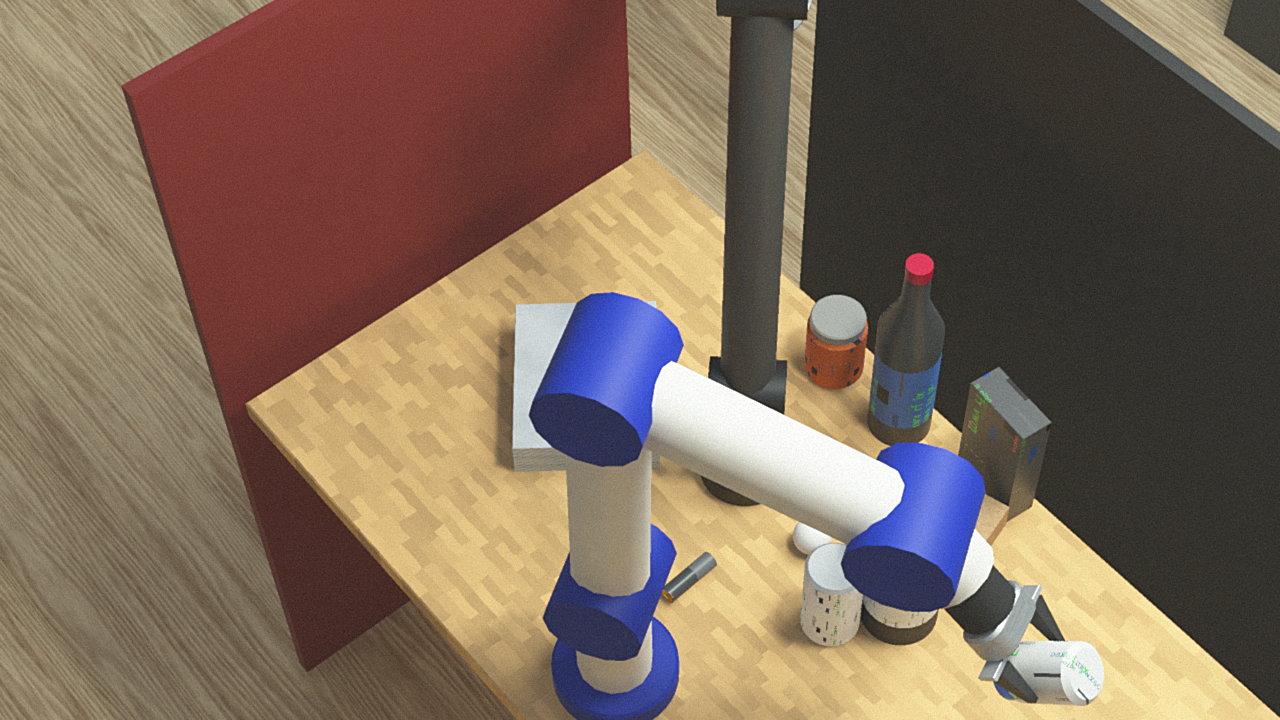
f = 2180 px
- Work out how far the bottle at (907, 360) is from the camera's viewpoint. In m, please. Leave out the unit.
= 2.45
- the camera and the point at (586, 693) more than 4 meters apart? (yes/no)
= no
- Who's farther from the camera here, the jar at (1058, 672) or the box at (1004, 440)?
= box
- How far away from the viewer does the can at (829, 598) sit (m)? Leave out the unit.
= 2.35
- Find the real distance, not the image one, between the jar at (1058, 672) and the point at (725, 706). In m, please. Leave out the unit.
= 0.46
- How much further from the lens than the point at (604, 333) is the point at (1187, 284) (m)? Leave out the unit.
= 0.70
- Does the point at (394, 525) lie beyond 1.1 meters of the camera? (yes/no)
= yes
